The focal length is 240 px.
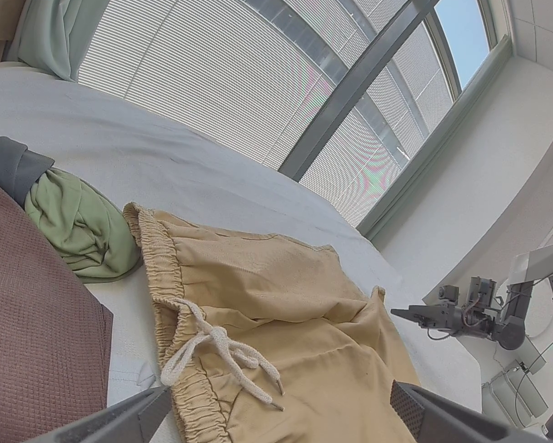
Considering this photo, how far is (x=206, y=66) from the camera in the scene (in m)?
1.021

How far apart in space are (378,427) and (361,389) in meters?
0.051

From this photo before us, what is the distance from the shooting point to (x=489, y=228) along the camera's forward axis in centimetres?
147.0

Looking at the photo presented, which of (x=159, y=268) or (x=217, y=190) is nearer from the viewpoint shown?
(x=159, y=268)

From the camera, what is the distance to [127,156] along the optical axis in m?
0.393

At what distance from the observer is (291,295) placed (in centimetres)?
25.2

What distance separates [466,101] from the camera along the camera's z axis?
160.2cm

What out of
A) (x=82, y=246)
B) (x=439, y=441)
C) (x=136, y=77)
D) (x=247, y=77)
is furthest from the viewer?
(x=247, y=77)

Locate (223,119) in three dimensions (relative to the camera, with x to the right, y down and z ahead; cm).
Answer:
(-27.6, -55.1, 122.9)

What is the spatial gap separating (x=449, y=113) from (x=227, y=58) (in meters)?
1.815

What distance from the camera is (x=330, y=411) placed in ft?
0.593

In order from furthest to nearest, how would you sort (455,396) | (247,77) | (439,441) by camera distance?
(247,77), (455,396), (439,441)

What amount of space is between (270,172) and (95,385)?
121.7cm

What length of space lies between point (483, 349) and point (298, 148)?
2.473 m

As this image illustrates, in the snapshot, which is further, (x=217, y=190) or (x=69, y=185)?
(x=217, y=190)

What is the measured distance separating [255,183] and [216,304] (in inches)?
25.47

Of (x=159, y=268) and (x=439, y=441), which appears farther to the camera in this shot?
(x=159, y=268)

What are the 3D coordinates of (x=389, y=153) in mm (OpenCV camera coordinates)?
(919, -586, 1852)

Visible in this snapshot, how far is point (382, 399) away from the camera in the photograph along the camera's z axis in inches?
8.66

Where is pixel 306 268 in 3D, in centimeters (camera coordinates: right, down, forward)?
(5.2, 8.0, 39.8)

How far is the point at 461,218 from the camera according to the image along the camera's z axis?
1640 millimetres

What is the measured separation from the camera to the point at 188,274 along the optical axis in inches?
7.51

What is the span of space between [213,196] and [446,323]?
0.534 metres
